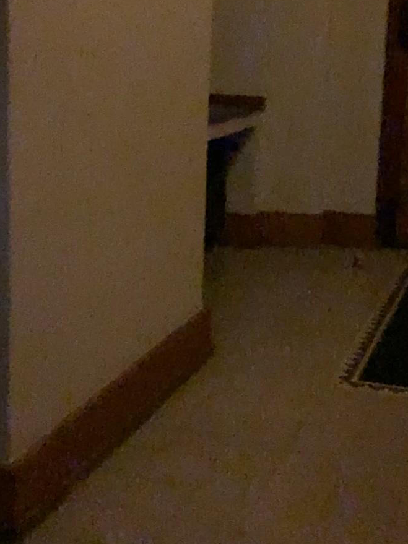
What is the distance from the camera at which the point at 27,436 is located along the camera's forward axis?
289cm

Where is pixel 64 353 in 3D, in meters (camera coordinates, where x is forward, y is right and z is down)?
(2.98, -0.41, 0.24)

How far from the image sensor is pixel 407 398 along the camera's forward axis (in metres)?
3.78

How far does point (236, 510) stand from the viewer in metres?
2.91

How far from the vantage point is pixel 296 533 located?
279 cm

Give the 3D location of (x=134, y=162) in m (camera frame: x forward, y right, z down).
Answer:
(3.34, -0.24, -0.37)

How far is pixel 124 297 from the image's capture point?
3381 millimetres

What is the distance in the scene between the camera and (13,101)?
2577mm

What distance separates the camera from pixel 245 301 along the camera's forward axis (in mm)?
4925

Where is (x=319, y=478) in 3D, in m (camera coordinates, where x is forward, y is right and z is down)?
(3.13, 0.36, 0.64)

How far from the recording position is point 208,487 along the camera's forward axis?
3.06m

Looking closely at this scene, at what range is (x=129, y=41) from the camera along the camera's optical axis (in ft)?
10.4
